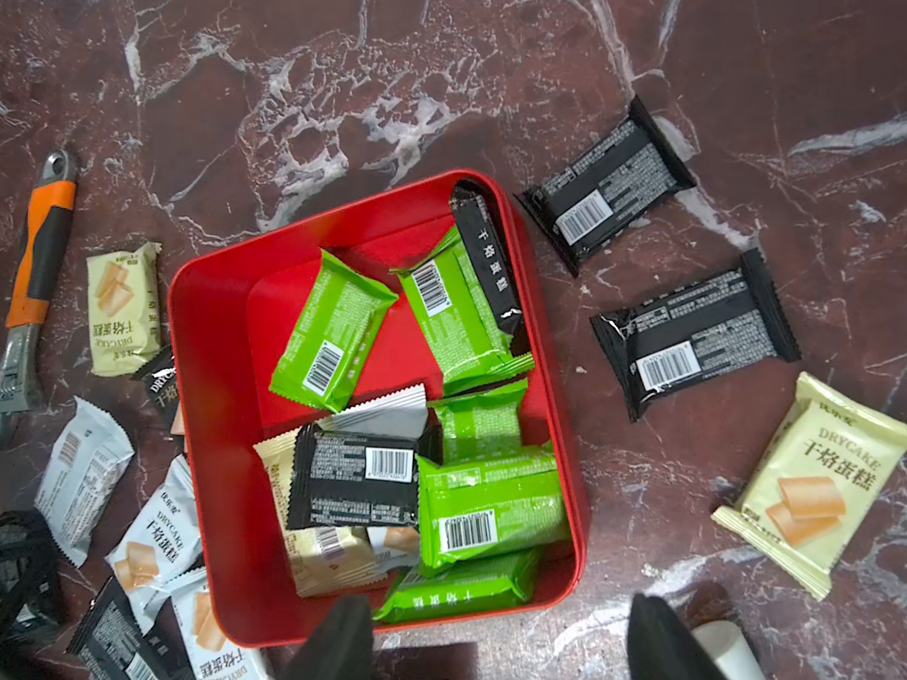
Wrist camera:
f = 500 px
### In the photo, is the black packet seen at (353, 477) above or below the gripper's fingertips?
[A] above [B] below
[A] above

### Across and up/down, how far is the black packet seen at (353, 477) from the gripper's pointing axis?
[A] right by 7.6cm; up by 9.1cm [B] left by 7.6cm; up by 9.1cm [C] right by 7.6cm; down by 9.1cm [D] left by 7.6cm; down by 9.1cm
[D] left by 7.6cm; down by 9.1cm

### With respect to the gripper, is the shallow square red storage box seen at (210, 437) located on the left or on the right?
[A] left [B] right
[A] left

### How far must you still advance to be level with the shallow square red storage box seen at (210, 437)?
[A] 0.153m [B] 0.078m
[A] 0.153m

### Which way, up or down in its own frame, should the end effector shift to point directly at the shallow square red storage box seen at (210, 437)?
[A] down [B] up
[A] down

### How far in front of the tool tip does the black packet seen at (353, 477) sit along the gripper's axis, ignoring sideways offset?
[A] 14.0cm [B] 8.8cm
[A] 14.0cm

